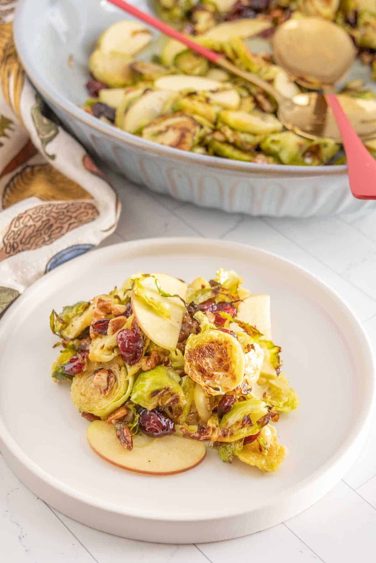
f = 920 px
Let me know how far beyond the chopped pecan seen at 107,308 the spoon bowl seen at 313,49 sits along the viewing direction. [mm]
Answer: 233
What is the distance between the camera and the roasted vegetable pile seen at 177,366, in mm?
Answer: 489
What's the z-distance of the dried cranberry seen at 130,344 from the camera, in mm?
Answer: 483
How far is the halved brussels sprout seen at 234,423 from where the picture was taken, in mm?
Answer: 467
Which lies at the greater depth: the apple slice seen at 147,452 or the spot at 308,303?
Answer: spot at 308,303
